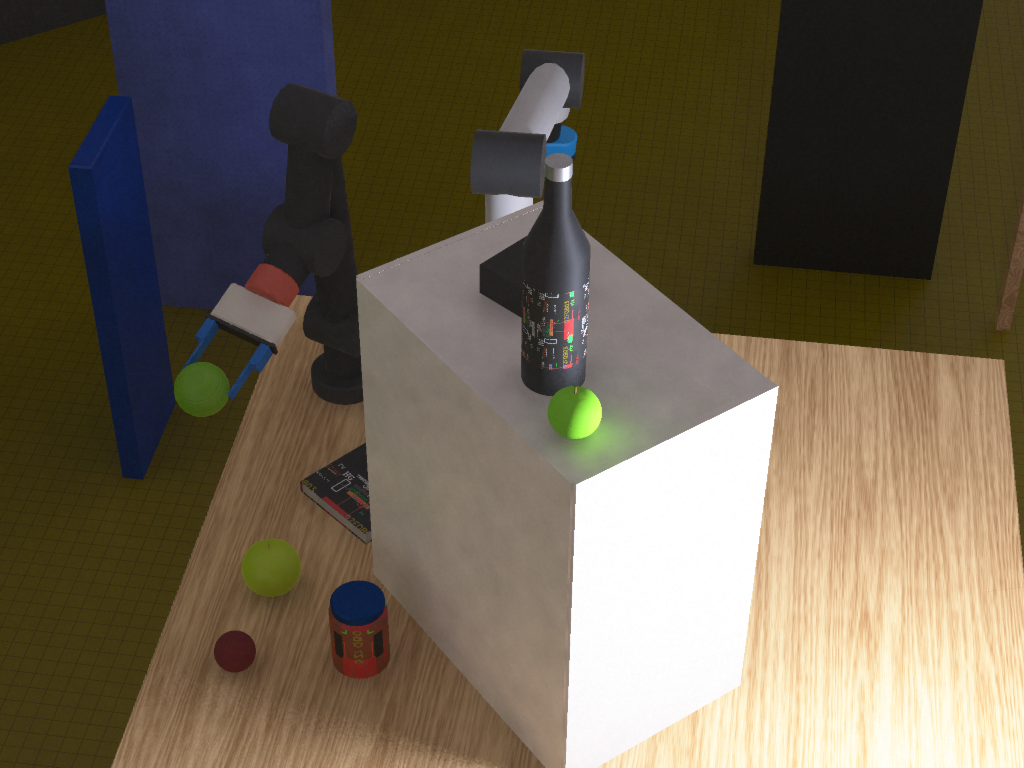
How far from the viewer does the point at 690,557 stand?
2.292 meters

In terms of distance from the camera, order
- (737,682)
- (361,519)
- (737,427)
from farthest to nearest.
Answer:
1. (361,519)
2. (737,682)
3. (737,427)

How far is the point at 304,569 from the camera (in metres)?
2.704

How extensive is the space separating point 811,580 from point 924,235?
2.157 meters

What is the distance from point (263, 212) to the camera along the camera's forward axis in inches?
174.01

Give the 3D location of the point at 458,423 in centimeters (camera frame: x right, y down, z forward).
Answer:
(-6.4, 4.8, 226.1)

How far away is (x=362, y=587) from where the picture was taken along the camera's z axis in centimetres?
251.4

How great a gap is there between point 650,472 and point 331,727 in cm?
63.2

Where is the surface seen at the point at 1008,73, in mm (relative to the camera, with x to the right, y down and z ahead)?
(1458, -912, 5518)

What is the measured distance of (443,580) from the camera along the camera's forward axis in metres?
2.487

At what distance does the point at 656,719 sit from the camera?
8.072 ft

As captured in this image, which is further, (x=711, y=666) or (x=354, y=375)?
(x=354, y=375)

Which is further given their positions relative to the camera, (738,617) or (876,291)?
(876,291)

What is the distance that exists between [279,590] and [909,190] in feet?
8.093

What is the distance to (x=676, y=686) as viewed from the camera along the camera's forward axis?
2444 millimetres

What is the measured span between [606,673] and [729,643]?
0.220 metres

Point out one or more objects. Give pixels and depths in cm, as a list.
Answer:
- bottle [555,288]: 208.2 cm
- ball [234,651]: 251.9 cm

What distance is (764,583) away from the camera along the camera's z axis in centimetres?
268.9
